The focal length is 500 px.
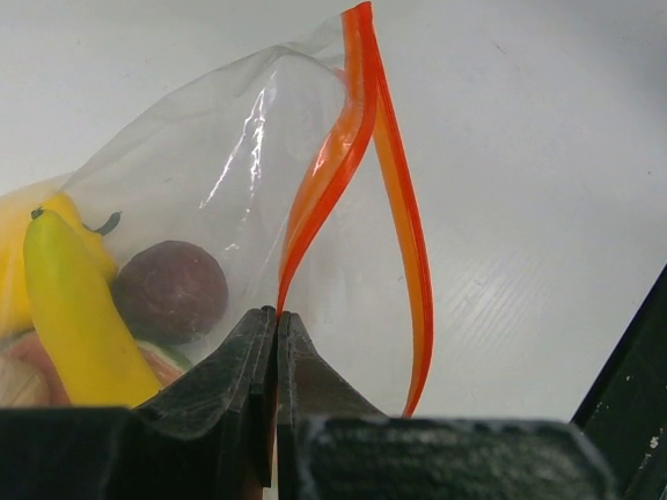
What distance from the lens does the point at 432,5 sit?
0.450 meters

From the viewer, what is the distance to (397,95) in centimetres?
40.3

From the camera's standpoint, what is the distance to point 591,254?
39.1cm

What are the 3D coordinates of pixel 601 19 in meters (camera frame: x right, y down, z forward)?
(0.252, -0.218, 0.497)

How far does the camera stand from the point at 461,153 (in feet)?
1.301

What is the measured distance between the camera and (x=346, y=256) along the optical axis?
0.340m

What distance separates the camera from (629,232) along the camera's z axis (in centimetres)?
40.9

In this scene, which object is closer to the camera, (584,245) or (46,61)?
(46,61)

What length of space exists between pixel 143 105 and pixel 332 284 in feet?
0.595

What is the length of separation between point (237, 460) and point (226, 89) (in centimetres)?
32.0

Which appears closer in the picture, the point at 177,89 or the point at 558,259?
the point at 177,89

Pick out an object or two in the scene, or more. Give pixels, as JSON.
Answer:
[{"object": "zip-top bag", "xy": [225, 177]}, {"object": "banana", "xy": [74, 316]}, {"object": "zipper", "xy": [350, 154]}]

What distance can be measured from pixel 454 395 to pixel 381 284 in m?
0.084

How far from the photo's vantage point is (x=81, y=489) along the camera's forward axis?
2.9cm

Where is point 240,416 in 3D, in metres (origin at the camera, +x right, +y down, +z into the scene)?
(-0.014, 0.025, 0.075)

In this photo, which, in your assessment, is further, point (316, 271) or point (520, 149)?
point (520, 149)

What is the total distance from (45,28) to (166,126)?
0.400ft

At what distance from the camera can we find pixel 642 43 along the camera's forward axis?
1.631ft
